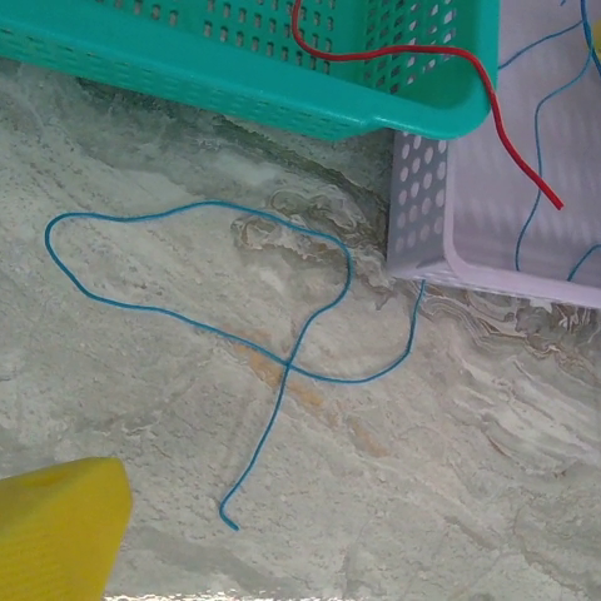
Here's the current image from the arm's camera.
Only counting the approach direction, the teal basket at (214,55) is forward of the fingertip plane by 12.4 centimeters.
With respect to the gripper tips, the lateral displacement of the teal basket at (214,55) is 5.7 centimeters left.
Measured at the fingertips, my distance to the white basket at (453,253) is 15.8 centimeters.
